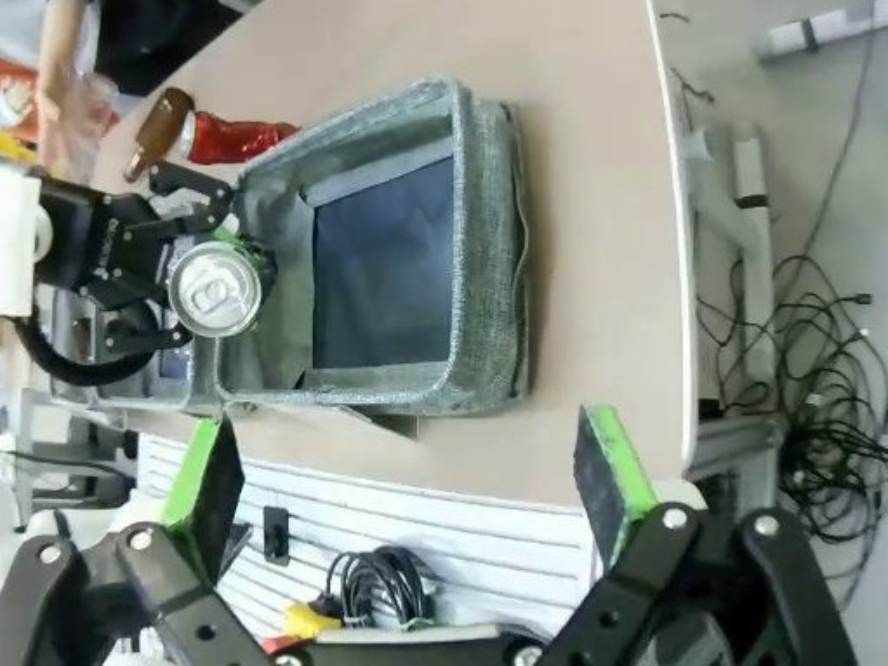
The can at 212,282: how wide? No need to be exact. 0.06 m.
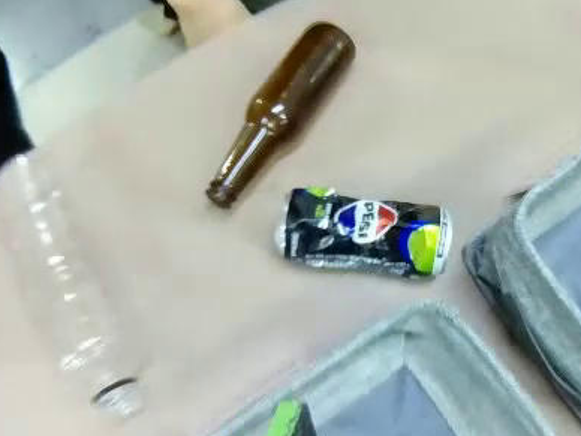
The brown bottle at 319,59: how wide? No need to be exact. 0.05 m.
